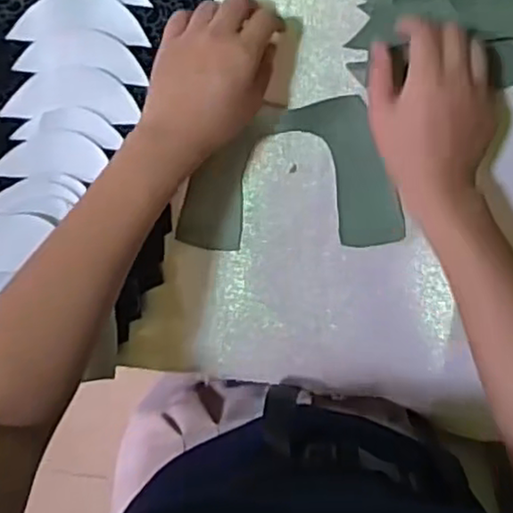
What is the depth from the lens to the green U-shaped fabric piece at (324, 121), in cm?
53.5
